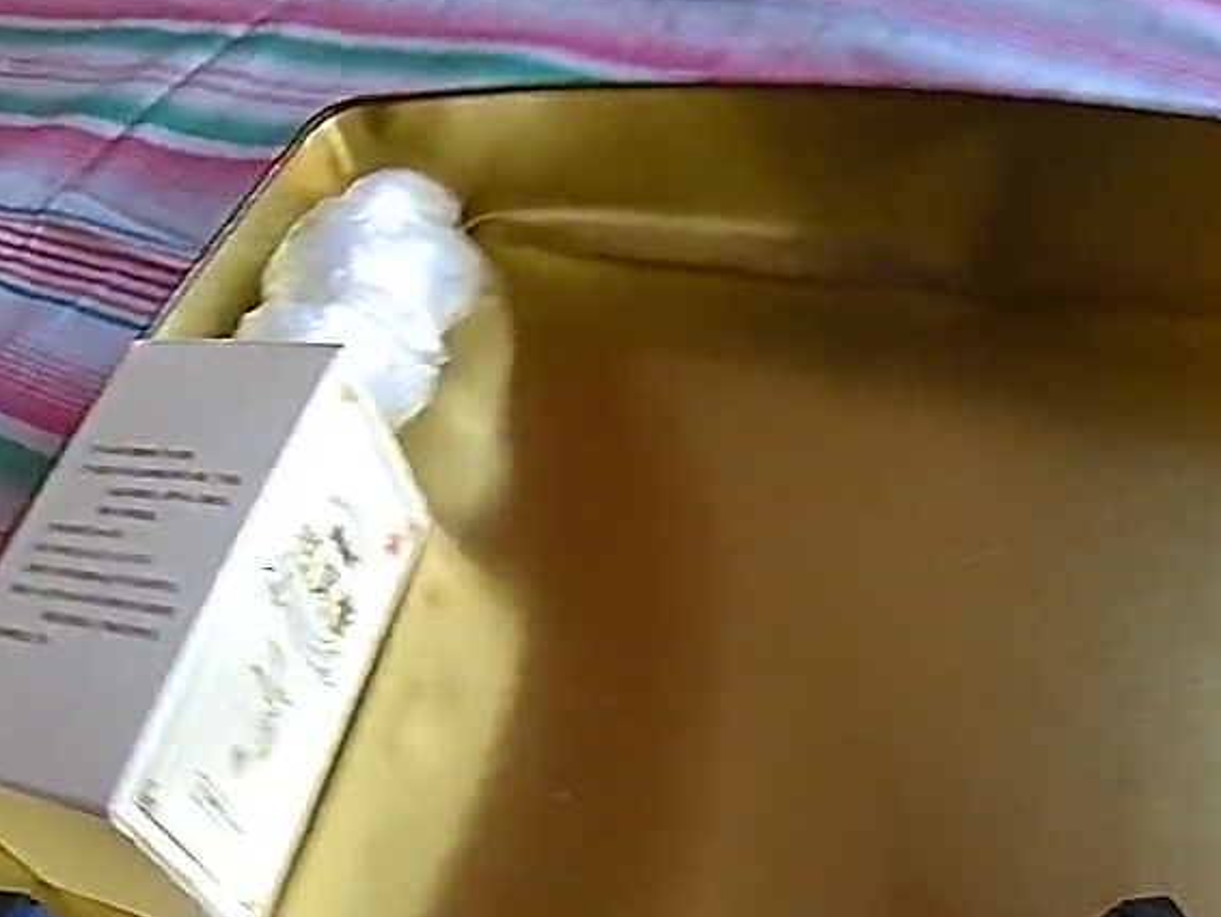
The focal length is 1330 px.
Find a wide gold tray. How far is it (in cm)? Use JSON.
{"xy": [1014, 745], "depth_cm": 22.2}
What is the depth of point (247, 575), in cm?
21.1
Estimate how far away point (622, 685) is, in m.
0.246
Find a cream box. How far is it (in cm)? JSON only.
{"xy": [173, 628], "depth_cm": 20.0}
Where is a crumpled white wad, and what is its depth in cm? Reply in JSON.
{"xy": [378, 283], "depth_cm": 27.3}
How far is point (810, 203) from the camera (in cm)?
28.8
